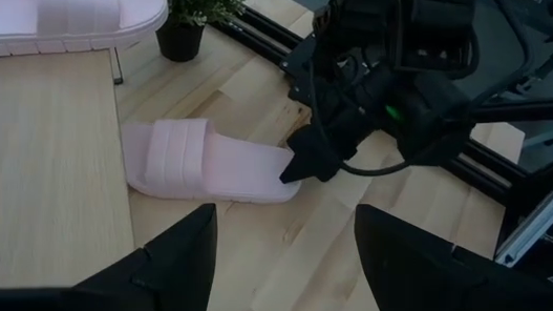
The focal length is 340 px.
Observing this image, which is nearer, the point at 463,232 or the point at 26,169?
the point at 26,169

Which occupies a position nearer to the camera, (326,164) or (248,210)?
(326,164)

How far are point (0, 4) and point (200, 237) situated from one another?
37.7 cm

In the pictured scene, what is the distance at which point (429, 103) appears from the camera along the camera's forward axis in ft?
1.05

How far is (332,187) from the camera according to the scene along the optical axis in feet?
1.64

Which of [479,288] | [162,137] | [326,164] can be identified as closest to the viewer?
[479,288]

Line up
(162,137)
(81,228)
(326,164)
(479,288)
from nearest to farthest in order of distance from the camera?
(479,288) < (81,228) < (326,164) < (162,137)

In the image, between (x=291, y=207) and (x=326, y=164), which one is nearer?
(x=326, y=164)

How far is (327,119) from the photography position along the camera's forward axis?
398mm

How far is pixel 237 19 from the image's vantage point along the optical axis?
0.64 meters

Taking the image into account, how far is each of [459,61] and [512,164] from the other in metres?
0.34

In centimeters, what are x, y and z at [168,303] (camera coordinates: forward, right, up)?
(6.2, -2.0, -2.8)

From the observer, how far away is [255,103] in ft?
1.80

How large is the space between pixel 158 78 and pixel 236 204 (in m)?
0.24

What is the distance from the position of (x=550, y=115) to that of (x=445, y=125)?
0.691ft

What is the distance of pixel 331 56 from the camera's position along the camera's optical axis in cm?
52.2

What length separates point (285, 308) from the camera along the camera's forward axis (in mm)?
396

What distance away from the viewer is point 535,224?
0.48 metres

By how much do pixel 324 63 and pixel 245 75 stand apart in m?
0.14

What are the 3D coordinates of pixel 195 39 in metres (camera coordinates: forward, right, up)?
(0.536, -0.129, 0.184)

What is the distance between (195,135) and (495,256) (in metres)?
0.46

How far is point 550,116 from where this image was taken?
1.408 ft

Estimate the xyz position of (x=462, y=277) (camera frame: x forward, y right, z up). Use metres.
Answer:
(0.063, 0.034, -0.022)
